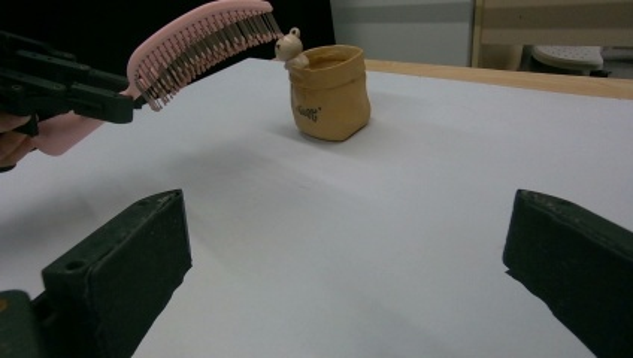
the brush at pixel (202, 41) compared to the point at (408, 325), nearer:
point at (408, 325)
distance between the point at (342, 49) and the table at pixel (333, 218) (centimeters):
18.7
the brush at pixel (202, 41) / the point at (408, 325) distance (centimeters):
22.4
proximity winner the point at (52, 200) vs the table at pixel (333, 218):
table at pixel (333, 218)
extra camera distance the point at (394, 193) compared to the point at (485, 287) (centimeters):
7.7
